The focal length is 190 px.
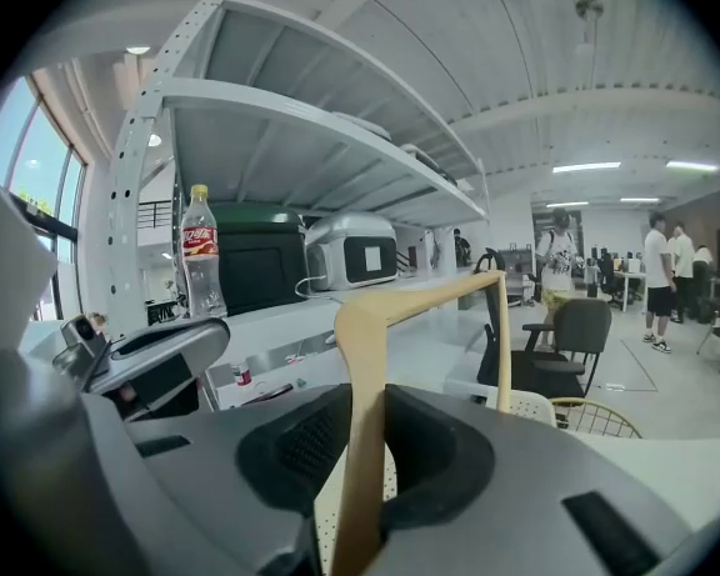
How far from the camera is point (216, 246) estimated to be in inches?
10.95

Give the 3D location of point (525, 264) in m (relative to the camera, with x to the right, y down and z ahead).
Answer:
(3.890, -0.588, 3.524)

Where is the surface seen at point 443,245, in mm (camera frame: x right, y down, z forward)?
(821, -427, 1749)

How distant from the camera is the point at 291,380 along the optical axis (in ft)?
2.328

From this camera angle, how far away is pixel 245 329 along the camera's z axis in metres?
0.248

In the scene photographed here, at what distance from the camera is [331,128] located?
33.5cm

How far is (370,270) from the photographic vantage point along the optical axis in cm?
63.0

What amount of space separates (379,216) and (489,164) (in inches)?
143.37

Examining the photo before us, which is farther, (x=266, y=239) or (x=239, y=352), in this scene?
(x=266, y=239)

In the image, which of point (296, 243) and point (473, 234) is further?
point (473, 234)

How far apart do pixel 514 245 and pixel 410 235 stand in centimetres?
260.2

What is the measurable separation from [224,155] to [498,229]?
516.4 centimetres

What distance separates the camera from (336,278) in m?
0.570

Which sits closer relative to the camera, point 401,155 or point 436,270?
point 401,155

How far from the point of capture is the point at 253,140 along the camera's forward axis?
35.3 centimetres

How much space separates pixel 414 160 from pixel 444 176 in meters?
0.606

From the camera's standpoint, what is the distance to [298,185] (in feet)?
2.184

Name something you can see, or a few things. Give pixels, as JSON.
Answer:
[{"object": "window", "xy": [24, 158]}]
